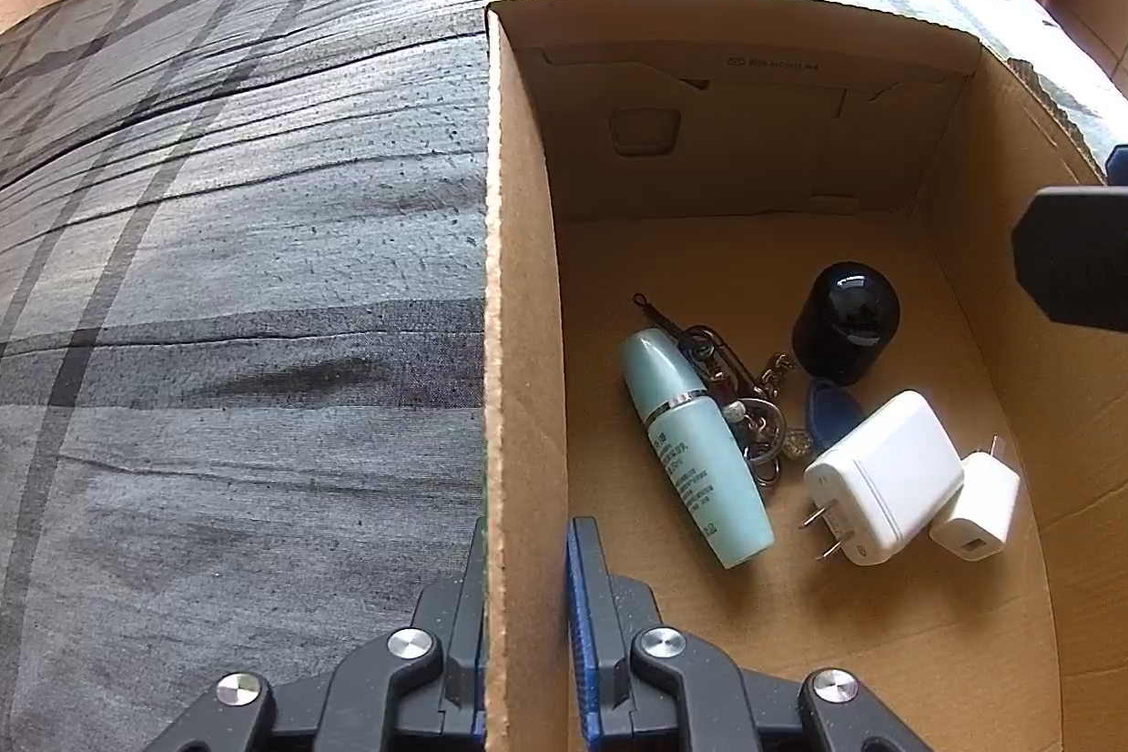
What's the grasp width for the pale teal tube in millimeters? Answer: About 25 mm across.
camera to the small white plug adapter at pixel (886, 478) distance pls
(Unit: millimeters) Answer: That's 154 mm.
